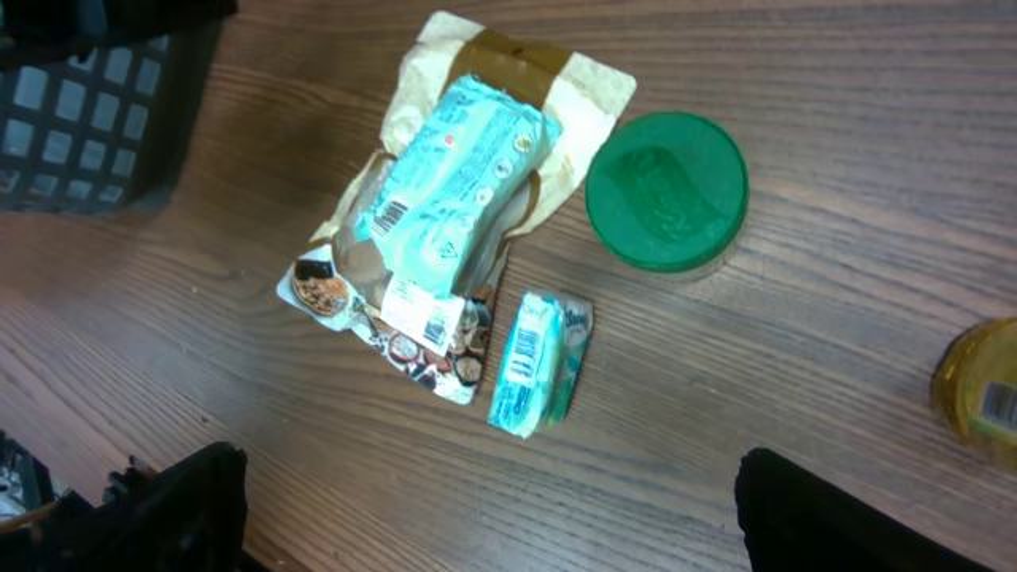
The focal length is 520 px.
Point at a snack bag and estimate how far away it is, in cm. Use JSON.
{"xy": [375, 288], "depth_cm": 32.1}
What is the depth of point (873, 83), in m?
0.25
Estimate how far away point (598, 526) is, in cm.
29.6
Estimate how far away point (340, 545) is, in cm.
36.7
